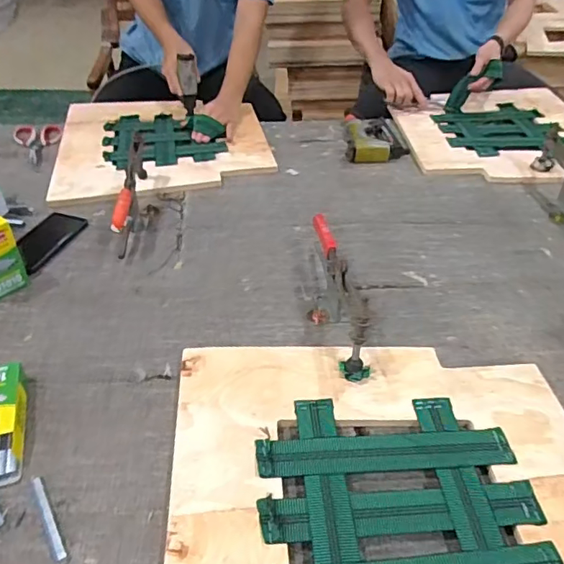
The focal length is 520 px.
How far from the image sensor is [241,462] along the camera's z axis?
579 millimetres

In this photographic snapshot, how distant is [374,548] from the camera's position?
519 millimetres

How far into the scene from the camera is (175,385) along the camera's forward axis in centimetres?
66.9

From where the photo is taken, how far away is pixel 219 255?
2.925 feet

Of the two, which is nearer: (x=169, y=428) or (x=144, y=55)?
(x=169, y=428)

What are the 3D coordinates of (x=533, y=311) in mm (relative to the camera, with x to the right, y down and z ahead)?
(389, 45, 800)

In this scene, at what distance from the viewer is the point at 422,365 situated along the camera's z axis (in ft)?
2.264

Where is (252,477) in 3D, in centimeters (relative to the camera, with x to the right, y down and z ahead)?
(-3.2, 21.3, 56.4)

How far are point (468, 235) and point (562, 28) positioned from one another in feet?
5.861

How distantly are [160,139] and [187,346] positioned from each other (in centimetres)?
64.3

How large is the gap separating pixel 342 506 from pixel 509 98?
1245mm

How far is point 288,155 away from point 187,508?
0.831 metres

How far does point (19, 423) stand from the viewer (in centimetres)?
61.6

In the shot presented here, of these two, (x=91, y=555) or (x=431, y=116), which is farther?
(x=431, y=116)

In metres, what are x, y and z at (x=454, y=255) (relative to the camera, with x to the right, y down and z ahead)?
(0.301, -0.046, 0.903)

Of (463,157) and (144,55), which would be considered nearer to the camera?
(463,157)

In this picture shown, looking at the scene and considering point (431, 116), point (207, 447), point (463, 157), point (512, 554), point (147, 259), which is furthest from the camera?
point (431, 116)

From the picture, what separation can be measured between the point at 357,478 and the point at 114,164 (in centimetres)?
84.2

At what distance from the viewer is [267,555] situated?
0.500 meters

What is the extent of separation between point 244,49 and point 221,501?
3.746 ft

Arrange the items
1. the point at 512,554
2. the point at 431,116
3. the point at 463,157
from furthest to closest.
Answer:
1. the point at 431,116
2. the point at 463,157
3. the point at 512,554

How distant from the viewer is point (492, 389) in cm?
66.1

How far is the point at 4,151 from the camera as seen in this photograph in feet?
3.827
